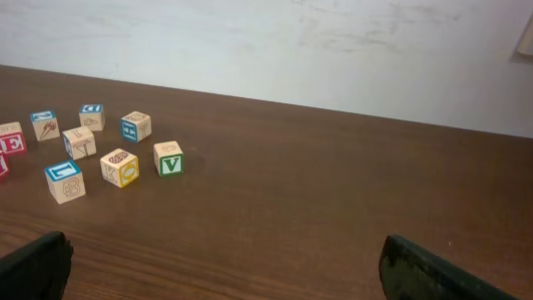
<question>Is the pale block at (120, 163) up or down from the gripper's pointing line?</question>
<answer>down</answer>
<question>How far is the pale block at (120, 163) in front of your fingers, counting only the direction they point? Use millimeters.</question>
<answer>249 millimetres</answer>
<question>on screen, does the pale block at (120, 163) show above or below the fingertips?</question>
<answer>above</answer>
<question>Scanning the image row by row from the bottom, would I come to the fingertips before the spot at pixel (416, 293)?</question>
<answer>no</answer>
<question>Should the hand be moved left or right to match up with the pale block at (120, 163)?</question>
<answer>left</answer>
